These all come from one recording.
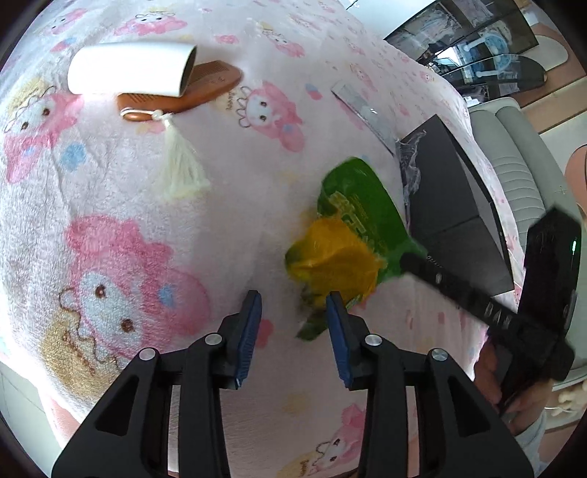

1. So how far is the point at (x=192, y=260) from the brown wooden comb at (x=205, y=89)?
5.6in
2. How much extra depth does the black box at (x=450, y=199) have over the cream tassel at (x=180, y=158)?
4.0in
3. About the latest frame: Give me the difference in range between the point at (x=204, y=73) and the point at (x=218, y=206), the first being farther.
0.9in
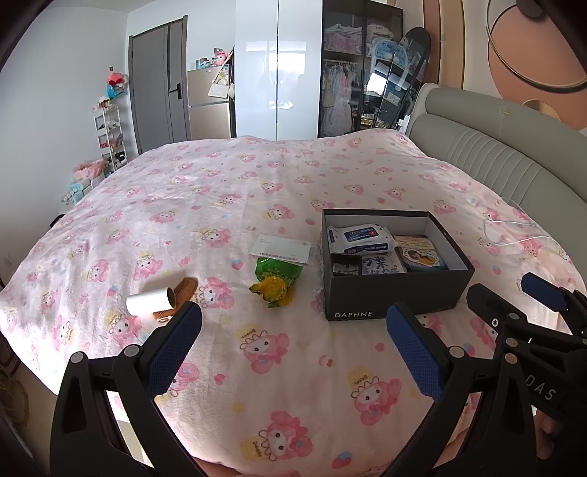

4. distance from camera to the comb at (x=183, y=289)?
16.6in
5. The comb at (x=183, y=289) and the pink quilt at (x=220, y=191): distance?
18.2in
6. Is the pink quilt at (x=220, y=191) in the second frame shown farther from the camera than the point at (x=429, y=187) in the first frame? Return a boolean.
true
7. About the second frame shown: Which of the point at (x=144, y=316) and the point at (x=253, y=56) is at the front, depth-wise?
the point at (x=144, y=316)
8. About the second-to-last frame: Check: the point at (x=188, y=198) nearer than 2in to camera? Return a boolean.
false
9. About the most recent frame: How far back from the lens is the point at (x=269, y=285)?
16.3in
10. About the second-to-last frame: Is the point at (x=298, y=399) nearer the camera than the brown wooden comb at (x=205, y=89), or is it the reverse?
the point at (x=298, y=399)
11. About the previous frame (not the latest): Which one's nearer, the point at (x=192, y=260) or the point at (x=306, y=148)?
the point at (x=192, y=260)
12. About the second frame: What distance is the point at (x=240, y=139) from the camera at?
46.7in
